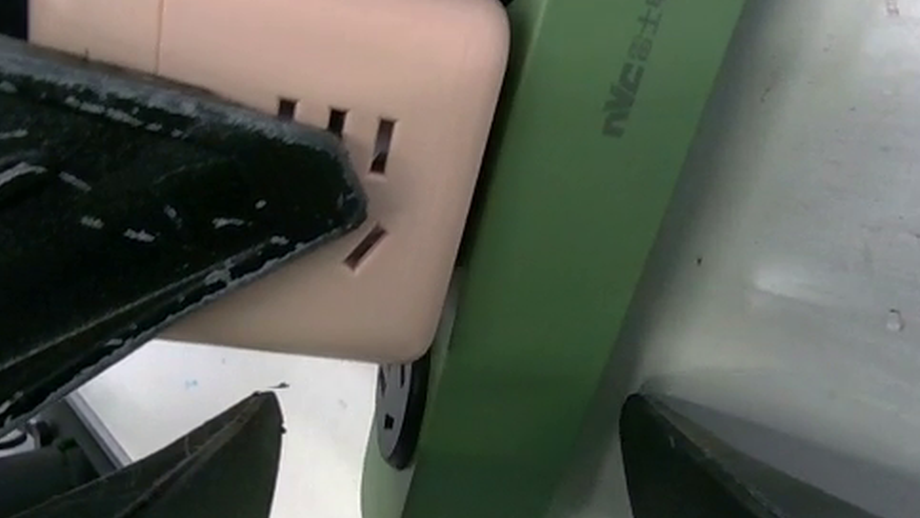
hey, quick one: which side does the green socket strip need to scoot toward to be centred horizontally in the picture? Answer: left
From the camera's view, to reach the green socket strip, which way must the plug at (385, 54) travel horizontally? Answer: right
